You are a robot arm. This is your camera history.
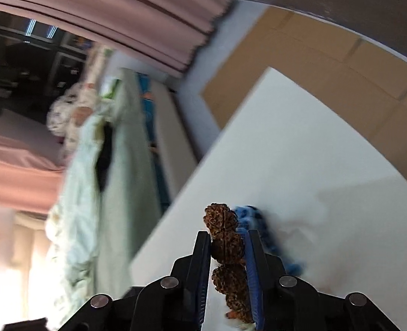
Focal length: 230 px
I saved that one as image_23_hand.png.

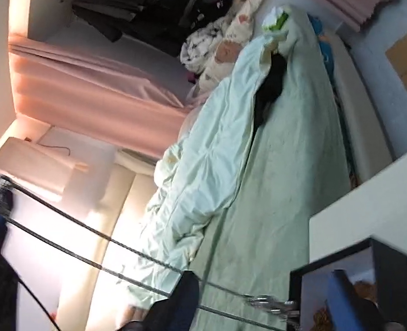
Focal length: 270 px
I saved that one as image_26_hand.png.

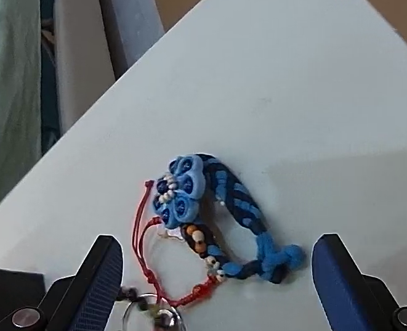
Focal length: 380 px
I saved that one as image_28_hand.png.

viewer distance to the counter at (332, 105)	16.8 cm.
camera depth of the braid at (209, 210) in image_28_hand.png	20.0 cm.
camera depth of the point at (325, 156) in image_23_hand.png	16.0 cm.
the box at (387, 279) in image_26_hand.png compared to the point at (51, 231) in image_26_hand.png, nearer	The box at (387, 279) in image_26_hand.png.
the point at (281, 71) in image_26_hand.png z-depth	73.9 cm.
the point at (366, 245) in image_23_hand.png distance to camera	11.7 cm.
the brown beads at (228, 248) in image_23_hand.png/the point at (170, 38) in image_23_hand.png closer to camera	The brown beads at (228, 248) in image_23_hand.png.
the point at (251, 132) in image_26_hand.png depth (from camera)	71.9 cm.
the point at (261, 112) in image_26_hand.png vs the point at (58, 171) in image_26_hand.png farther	The point at (58, 171) in image_26_hand.png.
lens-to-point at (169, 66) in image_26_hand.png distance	235.8 cm.
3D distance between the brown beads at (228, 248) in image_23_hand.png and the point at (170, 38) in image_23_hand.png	154.1 cm.
